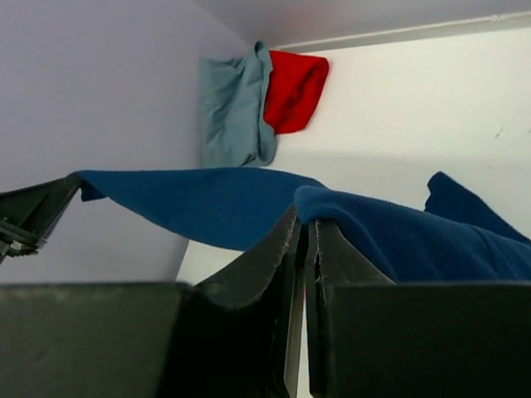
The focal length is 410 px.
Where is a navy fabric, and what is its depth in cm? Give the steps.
Pixel: (219, 207)
Opposite edges: (198, 169), (199, 241)
Size in the image = sqrt((199 - 198)^2 + (241 - 169)^2) = 72 px
Physical size ≈ 7.2 cm
Distance = focal length * physical size / size in the image = 410 * 7.2 / 72 = 41.0 cm
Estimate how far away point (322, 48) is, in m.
0.94
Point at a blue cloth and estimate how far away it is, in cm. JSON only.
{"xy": [237, 138], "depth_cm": 92.1}
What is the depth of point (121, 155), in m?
0.85
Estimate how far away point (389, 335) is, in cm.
3.0
